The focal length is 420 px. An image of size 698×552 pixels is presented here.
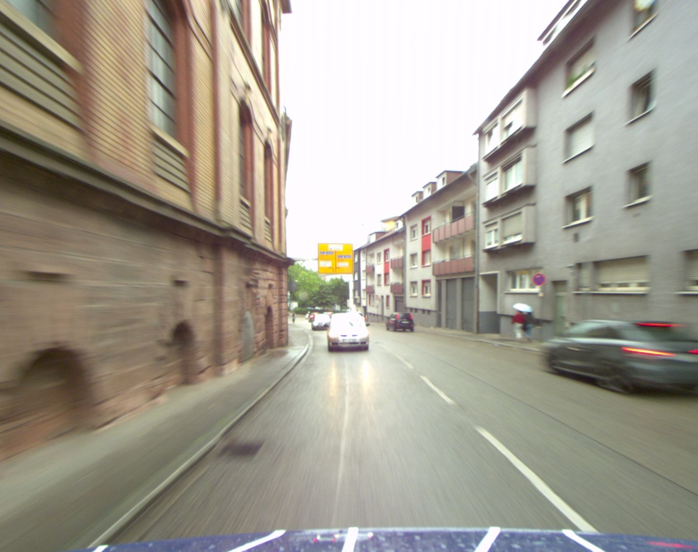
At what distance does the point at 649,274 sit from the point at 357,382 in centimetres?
1014

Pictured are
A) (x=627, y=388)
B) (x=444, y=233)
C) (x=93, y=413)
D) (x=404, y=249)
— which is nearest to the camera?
(x=93, y=413)

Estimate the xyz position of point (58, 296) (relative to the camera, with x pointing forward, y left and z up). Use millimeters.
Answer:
(4489, 3089, -228)

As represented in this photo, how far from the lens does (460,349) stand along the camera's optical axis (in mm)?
16733

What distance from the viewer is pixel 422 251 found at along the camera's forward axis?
129 ft

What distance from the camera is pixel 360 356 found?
1492cm

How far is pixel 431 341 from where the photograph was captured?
21.6 meters

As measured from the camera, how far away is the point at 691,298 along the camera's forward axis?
441 inches

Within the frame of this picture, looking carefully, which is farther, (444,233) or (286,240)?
(444,233)

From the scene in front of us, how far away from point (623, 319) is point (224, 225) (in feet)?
42.8

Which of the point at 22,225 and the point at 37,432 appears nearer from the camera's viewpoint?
the point at 22,225

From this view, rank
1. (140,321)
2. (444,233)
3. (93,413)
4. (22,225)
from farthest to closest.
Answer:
(444,233) → (140,321) → (93,413) → (22,225)

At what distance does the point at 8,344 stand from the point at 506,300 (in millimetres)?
22804

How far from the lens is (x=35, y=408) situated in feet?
14.6

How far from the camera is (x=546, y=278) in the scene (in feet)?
62.3

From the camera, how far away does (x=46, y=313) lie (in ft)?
14.0

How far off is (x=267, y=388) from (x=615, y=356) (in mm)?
6844

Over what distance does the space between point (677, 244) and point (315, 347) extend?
1403 centimetres

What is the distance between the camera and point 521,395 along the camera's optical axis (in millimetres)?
7861

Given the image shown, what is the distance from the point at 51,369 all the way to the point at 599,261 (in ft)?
54.1

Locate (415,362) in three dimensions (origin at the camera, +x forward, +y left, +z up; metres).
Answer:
(13.05, -2.12, -2.75)

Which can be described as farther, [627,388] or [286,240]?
[286,240]

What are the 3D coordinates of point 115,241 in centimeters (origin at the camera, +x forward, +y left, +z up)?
(562, 307, 43)
